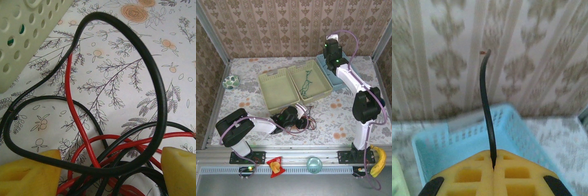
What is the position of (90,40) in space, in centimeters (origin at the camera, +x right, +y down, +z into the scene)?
(-0.9, -6.7, 18.6)

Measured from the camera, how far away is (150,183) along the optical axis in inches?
4.82

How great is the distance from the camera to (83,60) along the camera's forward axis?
17.1 centimetres

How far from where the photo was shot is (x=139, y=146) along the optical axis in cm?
12.3

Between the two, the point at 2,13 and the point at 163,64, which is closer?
the point at 2,13

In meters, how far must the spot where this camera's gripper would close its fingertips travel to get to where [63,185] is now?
0.04

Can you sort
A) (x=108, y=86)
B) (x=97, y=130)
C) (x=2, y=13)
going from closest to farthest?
1. (x=2, y=13)
2. (x=97, y=130)
3. (x=108, y=86)

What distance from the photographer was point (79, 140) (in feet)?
0.43

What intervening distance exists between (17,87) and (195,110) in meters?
0.18

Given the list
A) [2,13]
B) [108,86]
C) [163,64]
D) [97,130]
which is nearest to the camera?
[2,13]

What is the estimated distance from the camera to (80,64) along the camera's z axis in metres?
0.17

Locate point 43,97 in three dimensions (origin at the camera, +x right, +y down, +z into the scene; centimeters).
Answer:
(-4.8, 0.0, 14.4)

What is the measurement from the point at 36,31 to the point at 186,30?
195 mm

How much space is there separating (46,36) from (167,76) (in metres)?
0.14

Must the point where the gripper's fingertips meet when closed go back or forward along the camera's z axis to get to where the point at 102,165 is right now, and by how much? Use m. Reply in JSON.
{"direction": "forward", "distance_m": 0.022}

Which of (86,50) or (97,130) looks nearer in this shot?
(97,130)

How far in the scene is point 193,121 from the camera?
0.497ft

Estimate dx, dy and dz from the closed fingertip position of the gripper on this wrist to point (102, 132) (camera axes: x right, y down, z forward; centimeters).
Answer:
(-0.4, -0.5, 4.3)

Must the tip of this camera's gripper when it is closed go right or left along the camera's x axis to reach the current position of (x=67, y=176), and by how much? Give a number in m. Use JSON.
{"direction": "left", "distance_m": 0.030}

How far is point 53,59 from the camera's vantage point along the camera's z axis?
167 mm

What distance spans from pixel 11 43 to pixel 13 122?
2.49 inches

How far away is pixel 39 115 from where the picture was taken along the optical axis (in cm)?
13.9

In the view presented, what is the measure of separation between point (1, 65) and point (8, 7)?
0.133ft

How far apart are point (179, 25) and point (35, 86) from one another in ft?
0.69

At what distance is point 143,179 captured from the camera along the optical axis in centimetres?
12.3

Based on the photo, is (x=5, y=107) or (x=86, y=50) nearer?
(x=5, y=107)

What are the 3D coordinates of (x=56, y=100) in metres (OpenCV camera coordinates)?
(-0.038, 0.003, 0.147)
